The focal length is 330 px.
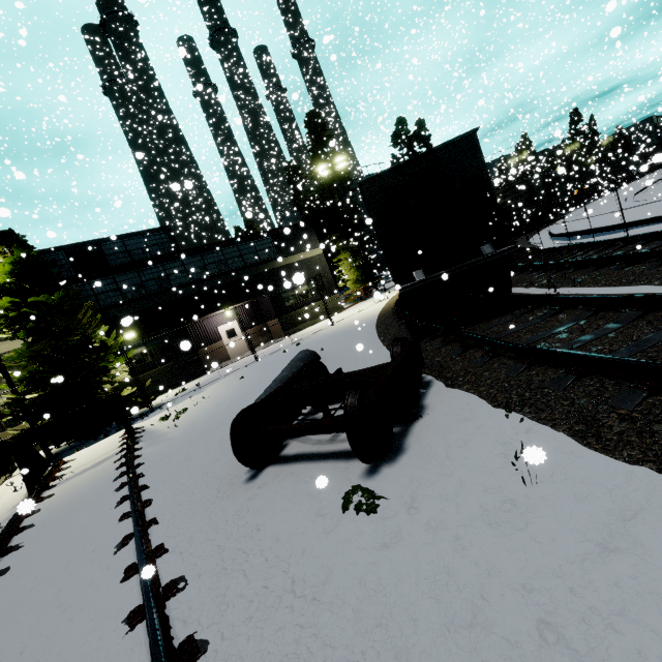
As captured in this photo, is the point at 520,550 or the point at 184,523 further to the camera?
the point at 184,523

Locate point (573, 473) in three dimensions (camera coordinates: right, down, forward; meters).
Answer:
(2.11, 1.24, 2.88)

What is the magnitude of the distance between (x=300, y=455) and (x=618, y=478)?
3.82 meters

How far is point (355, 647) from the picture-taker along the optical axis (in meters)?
2.19

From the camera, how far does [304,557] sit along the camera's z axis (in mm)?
3121

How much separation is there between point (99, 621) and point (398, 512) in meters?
3.04

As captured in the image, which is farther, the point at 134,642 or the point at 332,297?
the point at 332,297

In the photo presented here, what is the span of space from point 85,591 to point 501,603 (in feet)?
14.2

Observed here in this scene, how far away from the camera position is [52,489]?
27.0 feet

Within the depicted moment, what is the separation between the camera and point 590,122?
79312 mm

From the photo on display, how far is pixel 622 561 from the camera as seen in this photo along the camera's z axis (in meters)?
2.09

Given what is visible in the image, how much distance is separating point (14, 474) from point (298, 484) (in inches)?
591

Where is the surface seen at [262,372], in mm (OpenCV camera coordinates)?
(-2866, 1745, 13789)

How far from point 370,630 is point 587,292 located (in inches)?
331

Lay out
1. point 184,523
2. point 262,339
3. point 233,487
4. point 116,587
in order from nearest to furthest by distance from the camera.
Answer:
point 116,587, point 184,523, point 233,487, point 262,339

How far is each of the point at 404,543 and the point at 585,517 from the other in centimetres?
138

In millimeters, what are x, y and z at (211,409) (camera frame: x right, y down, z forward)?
(-3900, 2549, 10805)

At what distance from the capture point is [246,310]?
24906 millimetres

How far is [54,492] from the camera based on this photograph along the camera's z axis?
7.95 metres

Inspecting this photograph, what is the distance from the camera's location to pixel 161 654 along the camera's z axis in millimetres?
2322

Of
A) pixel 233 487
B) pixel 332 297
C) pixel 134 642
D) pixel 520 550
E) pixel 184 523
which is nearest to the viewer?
pixel 520 550

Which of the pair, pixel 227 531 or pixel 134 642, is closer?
pixel 134 642

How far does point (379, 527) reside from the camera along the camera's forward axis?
3.12 metres
